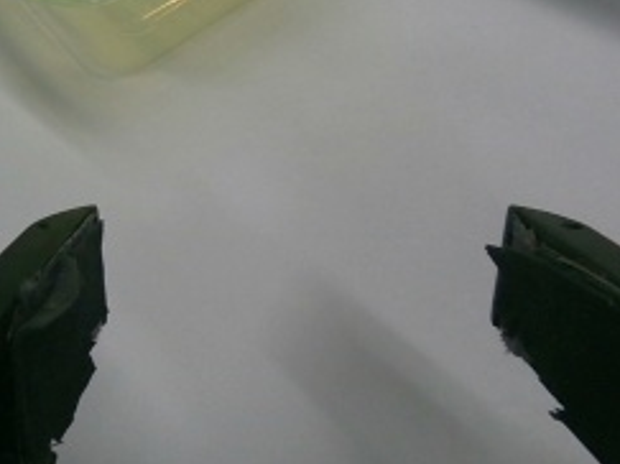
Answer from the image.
Which one is more distant from the lens: the point at <213, 284> or the point at <172, 57>?
point at <172, 57>
Do you think the point at <14, 67> or the point at <172, 396> is closer to the camera?
point at <172, 396>
What's the camera depth reading for the point at <310, 57> in cm? Number only.
18.9
what is distance of the point at <241, 113> to the camera
[cm] Number only.
17.9
what is distance of the point at <297, 294> to the camera
[cm] Number only.
15.4
Find the real distance, not the image one, between the point at <310, 57> and the point at <213, 284>. [cm] Number only.
8.6
